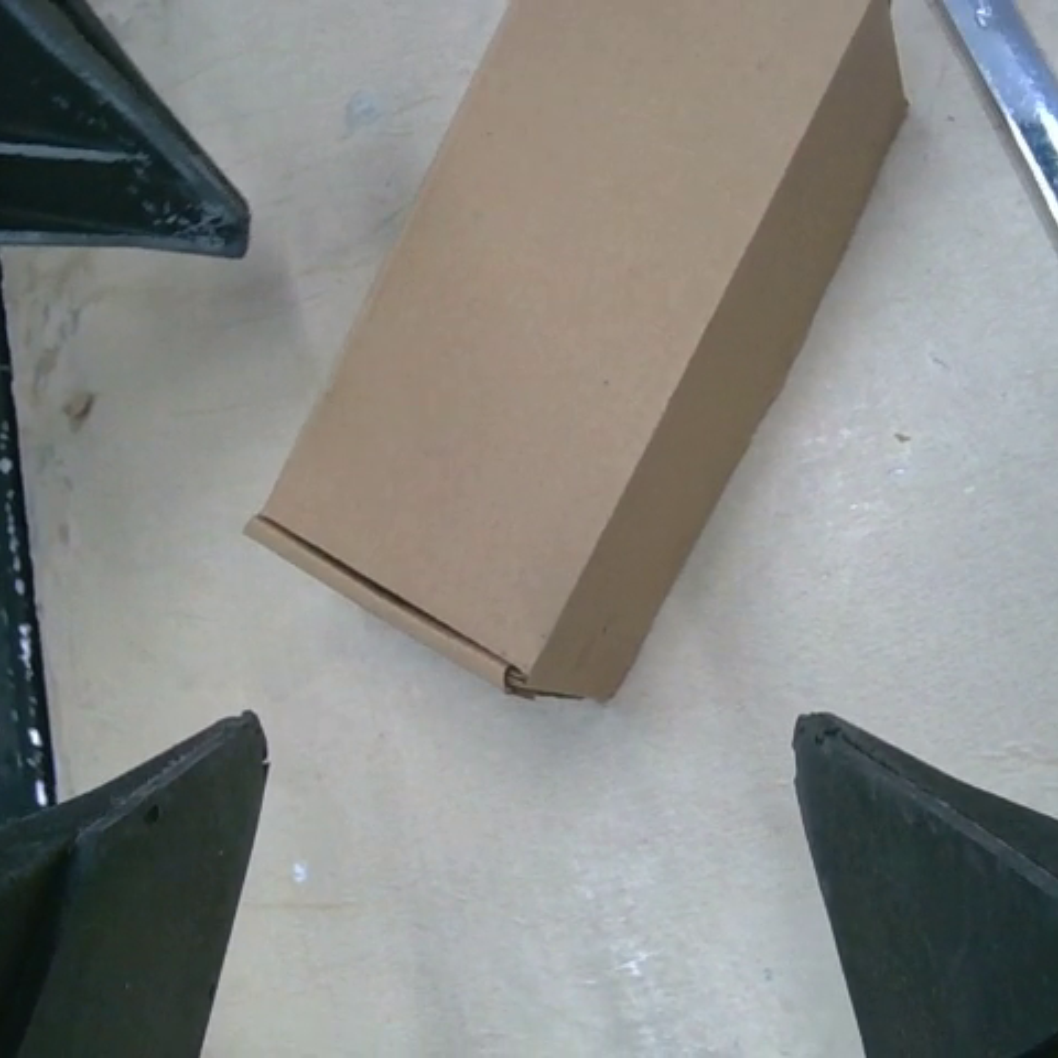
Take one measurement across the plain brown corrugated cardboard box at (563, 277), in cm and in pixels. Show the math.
Real span ≈ 10.4 cm
Endpoints: (418, 205), (778, 386)
Span in pixels = √((778 - 418)² + (386 - 205)²) = 403 px
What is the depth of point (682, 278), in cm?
21.3
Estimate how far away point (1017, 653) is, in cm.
21.8
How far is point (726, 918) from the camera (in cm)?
23.4
